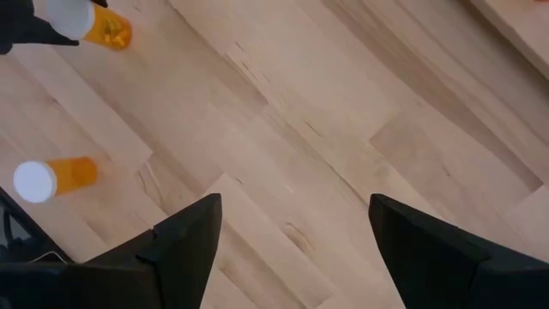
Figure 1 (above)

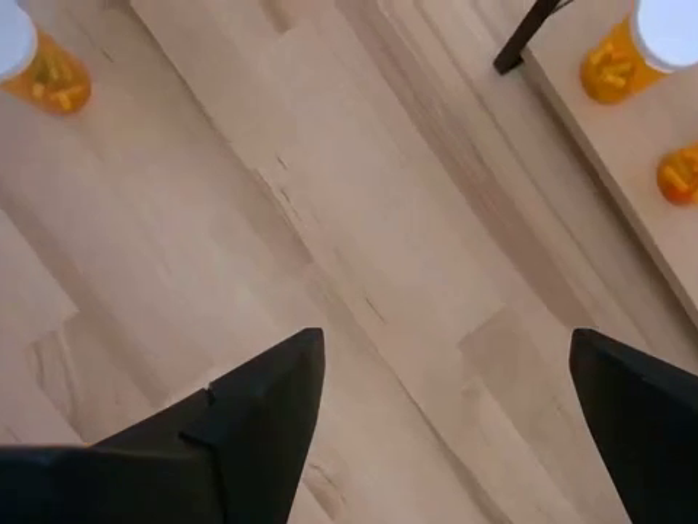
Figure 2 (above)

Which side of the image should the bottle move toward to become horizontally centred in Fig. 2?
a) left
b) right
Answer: b)
